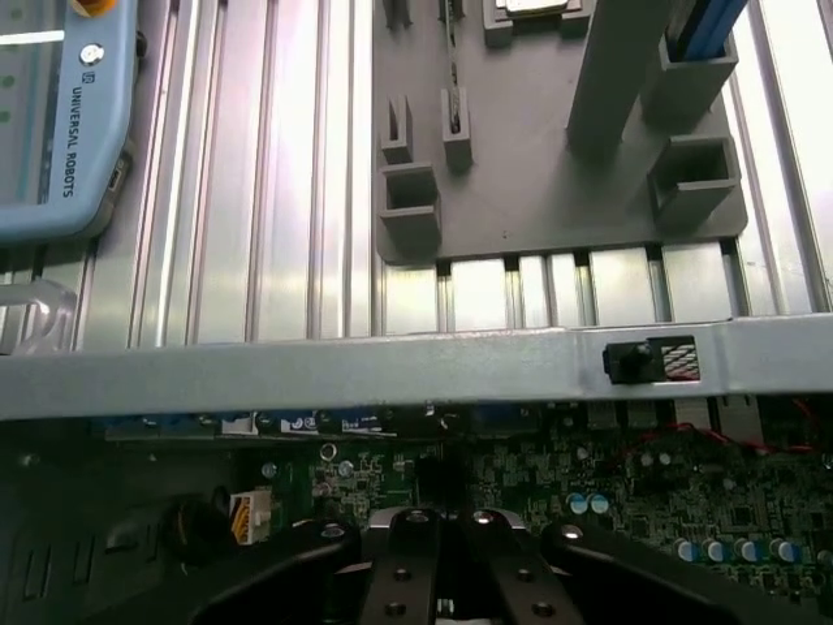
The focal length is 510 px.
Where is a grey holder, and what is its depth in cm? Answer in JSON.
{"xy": [695, 175], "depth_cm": 27.0}
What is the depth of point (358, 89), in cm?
34.6
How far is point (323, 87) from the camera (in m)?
0.351
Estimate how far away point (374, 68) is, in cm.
34.3
